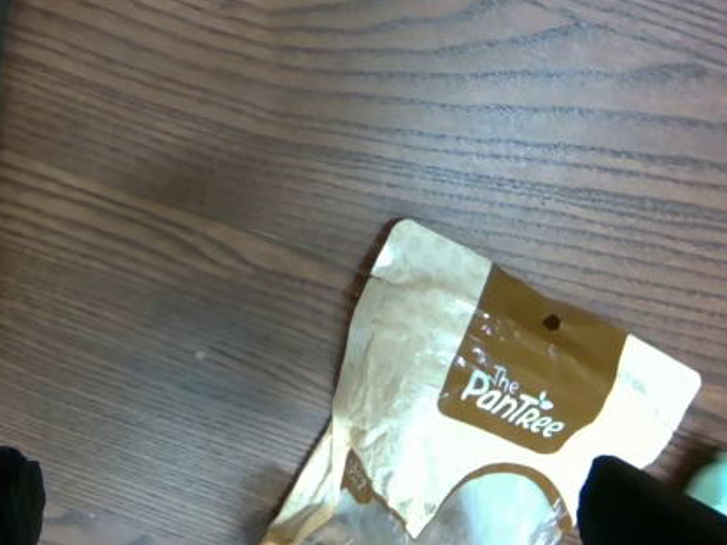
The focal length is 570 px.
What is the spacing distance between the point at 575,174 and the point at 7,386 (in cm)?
27.2

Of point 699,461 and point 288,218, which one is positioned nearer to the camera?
point 288,218

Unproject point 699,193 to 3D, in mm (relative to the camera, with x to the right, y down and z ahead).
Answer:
(138, -32, 250)

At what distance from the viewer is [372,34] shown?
229 mm

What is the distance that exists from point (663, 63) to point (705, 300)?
10.1 centimetres

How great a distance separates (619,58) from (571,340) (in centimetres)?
11.4

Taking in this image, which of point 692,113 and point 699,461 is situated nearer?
point 692,113

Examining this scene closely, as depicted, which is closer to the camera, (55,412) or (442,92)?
(442,92)

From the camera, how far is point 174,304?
24.8 centimetres

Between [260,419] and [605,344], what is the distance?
0.507 feet

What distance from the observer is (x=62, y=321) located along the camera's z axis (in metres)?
0.247

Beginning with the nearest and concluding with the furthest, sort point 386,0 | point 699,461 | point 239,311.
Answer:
point 386,0, point 239,311, point 699,461

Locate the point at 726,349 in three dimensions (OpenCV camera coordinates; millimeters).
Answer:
(157, 34, 264)

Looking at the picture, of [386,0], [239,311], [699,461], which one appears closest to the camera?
[386,0]

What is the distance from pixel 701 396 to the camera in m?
0.269

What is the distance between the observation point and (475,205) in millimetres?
246

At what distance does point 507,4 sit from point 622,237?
0.107 m

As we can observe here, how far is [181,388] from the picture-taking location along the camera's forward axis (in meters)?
0.256

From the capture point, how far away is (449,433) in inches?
9.08

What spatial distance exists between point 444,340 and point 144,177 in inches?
5.59

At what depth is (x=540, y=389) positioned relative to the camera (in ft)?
0.779

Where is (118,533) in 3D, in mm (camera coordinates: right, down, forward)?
(-123, 131, 271)

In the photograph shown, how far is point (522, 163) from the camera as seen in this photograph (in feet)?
0.798
